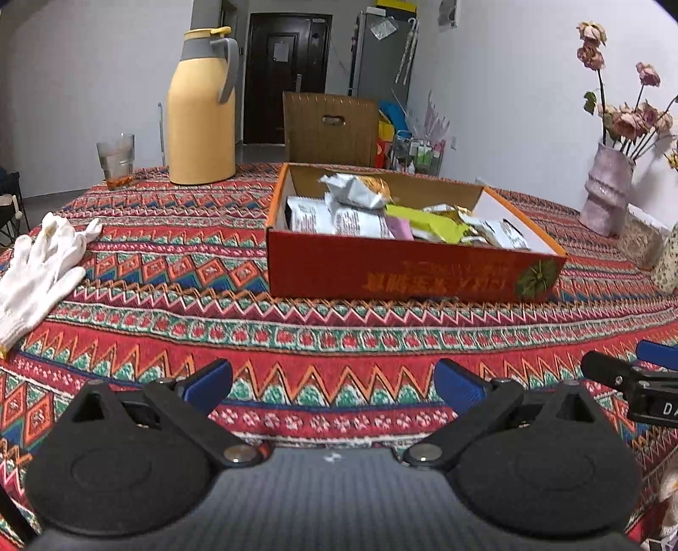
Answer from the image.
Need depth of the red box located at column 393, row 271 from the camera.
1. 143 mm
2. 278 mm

2.

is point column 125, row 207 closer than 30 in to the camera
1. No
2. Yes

2.

